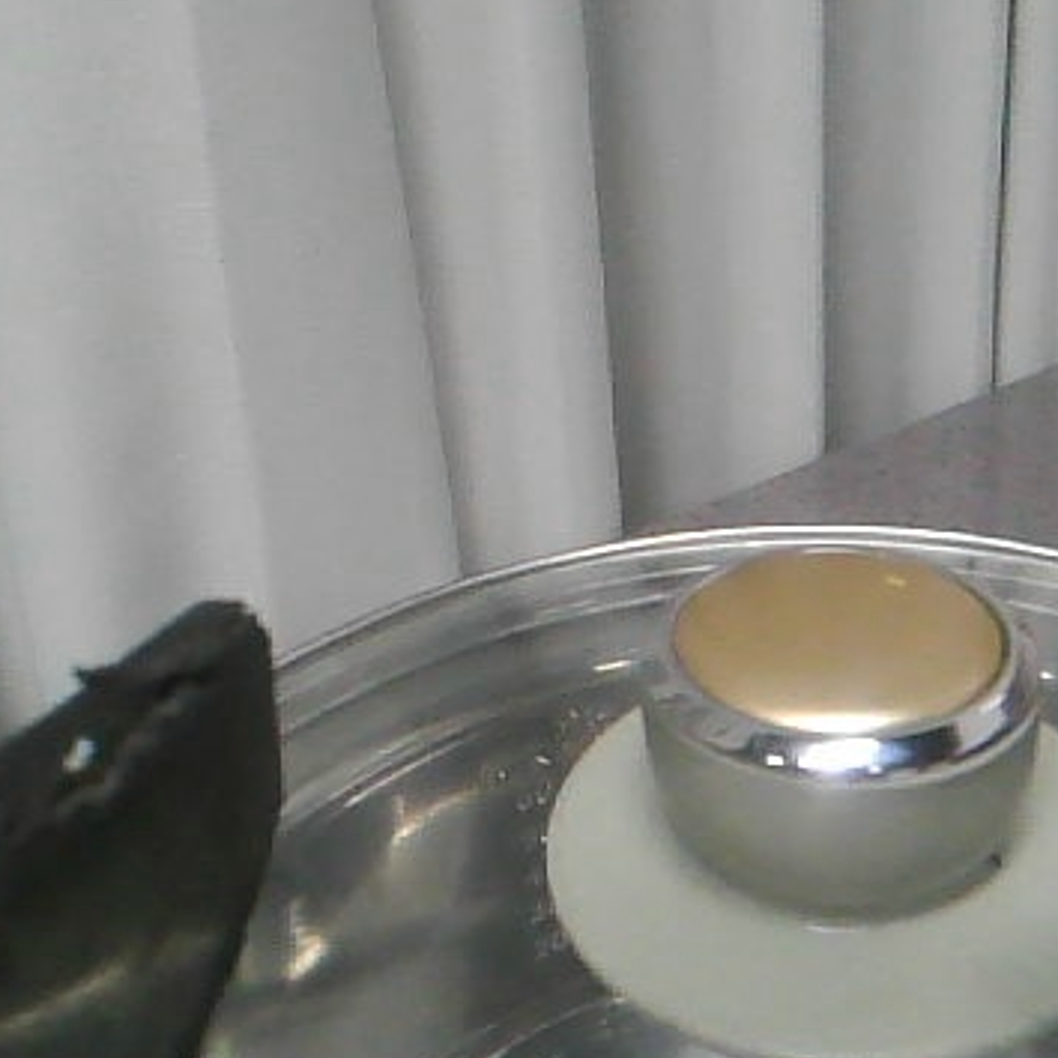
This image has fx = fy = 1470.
How wide does the round shiny knob at pixel x=841, y=697 measure?
[a] 68 millimeters
[b] 16 millimeters
[c] 42 millimeters
[d] 26 millimeters

[c]

What's the depth to the round shiny knob at pixel x=841, y=697?
[a] 161 millimeters
[b] 102 millimeters
[c] 65 millimeters
[d] 41 millimeters

[a]

